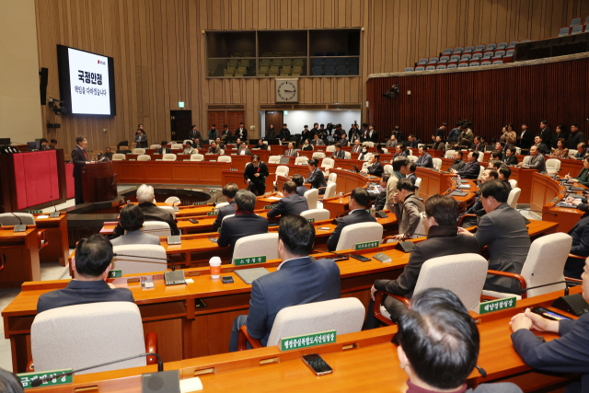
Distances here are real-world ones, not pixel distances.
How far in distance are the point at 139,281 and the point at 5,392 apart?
5.70 ft

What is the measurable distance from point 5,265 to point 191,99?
46.4 feet

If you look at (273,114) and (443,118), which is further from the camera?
(273,114)

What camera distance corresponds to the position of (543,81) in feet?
37.9

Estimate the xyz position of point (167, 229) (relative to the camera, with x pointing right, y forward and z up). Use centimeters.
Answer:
(-120, 417, -31)

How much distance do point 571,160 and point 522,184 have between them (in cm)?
90

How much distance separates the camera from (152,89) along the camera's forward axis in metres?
17.5

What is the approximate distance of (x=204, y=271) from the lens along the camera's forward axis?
2898 millimetres

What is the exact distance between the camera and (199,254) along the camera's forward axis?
3.98 metres

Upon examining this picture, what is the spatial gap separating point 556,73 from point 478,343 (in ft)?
40.1

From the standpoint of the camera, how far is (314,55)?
61.5 feet

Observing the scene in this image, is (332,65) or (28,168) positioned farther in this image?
(332,65)

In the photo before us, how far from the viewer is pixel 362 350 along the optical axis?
5.94 feet

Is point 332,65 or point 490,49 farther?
point 332,65

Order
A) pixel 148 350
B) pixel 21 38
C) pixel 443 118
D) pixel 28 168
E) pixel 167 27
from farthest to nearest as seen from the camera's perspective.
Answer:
pixel 167 27
pixel 443 118
pixel 21 38
pixel 28 168
pixel 148 350

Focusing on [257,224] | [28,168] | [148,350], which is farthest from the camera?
[28,168]

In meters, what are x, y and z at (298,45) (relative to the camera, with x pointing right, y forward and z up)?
(0.18, 19.17, 6.59)

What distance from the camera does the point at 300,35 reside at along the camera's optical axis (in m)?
19.1

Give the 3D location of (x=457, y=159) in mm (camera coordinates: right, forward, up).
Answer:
(3297, 8859, 743)

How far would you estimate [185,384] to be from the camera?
154 centimetres

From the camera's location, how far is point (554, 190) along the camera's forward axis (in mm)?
6941

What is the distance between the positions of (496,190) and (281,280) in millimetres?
2049

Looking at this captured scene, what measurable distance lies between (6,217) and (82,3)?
35.3ft
